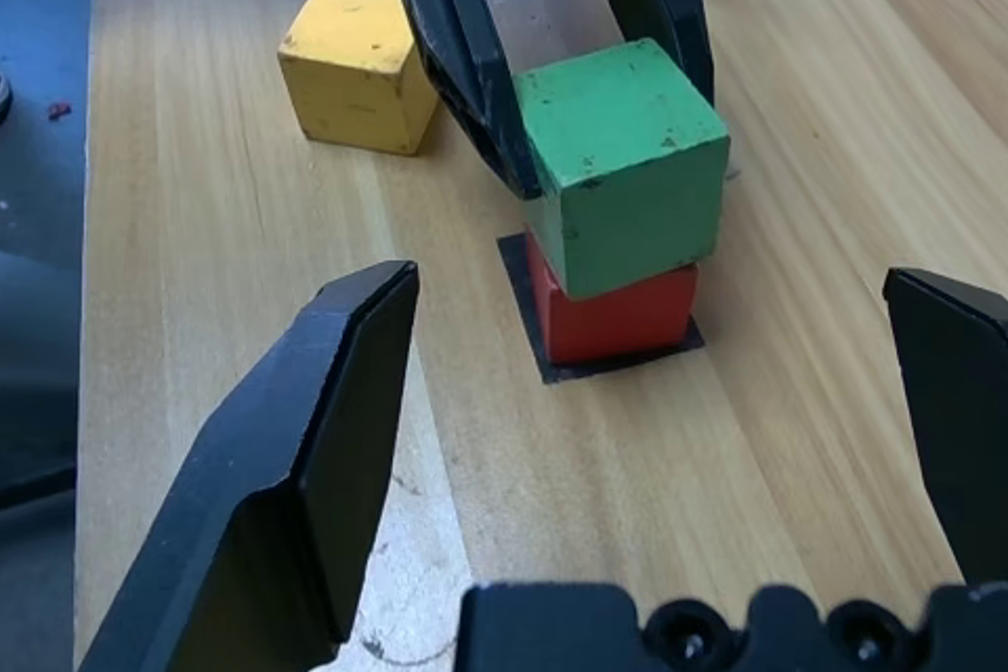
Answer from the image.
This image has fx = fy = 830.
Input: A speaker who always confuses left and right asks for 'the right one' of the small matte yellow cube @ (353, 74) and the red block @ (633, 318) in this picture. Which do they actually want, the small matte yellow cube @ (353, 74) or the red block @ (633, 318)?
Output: the small matte yellow cube
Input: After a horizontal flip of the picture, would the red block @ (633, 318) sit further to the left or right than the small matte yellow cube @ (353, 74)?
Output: left
